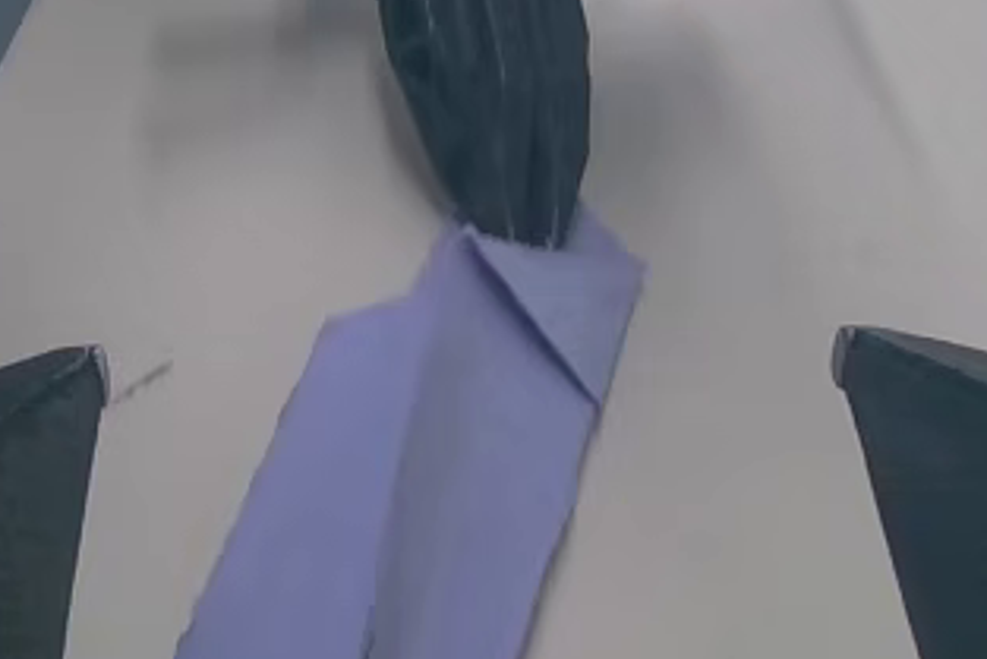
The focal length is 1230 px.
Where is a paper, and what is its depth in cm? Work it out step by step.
Position in the image: (408, 502)
Edge pixels: (265, 451), (555, 548)
Apparent size = √((555 − 265)² + (548 − 451)²) = 306 px
Real size ≈ 4.3 cm
Depth = focal length × real size ÷ apparent size = 1230 × 4.3 ÷ 306 = 17.3 cm
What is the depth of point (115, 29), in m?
0.241
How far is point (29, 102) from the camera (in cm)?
22.4
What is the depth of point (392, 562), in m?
0.166
